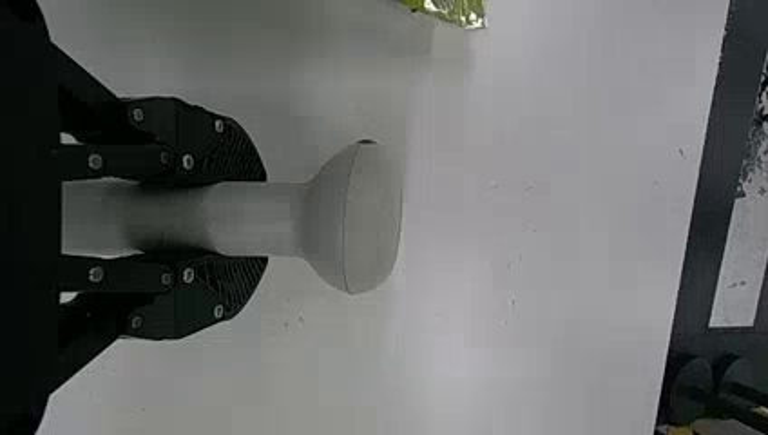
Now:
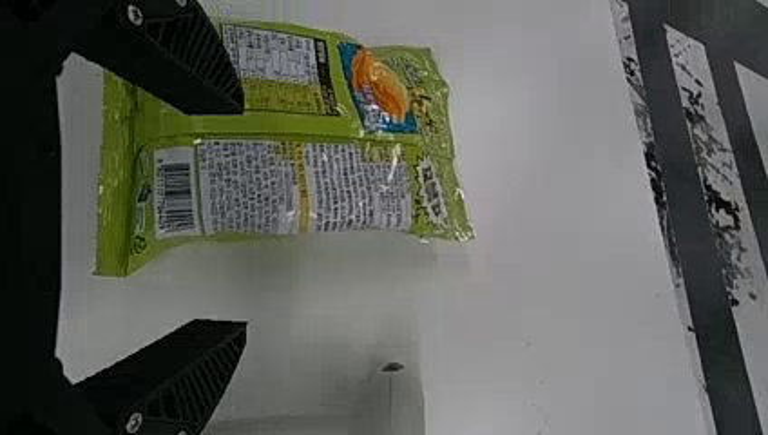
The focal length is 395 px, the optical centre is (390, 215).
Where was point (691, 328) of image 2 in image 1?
[686, 212]
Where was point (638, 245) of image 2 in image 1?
[682, 89]
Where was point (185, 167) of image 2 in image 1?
out of view
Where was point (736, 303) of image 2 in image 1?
[741, 195]
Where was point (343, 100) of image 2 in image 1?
out of view
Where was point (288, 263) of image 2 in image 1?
[236, 19]
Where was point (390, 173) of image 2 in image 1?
out of view
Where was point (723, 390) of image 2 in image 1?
[693, 270]
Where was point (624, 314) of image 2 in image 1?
[637, 164]
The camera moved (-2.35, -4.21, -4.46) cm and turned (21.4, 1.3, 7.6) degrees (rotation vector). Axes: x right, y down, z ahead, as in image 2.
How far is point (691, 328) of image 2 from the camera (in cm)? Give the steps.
Match in image 1: (686, 212)
Lens distortion: small
With the camera's turn undone = (686, 212) rotated by (-21.4, -1.3, -7.6) degrees = (693, 323)
Disparity in y = 323 - 328 = -5 px, too small to triangulate
Estimated depth: about 164.2 cm
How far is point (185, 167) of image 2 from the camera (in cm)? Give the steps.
Match in image 1: out of view, so can't triangulate
Estimated depth: about 20.8 cm
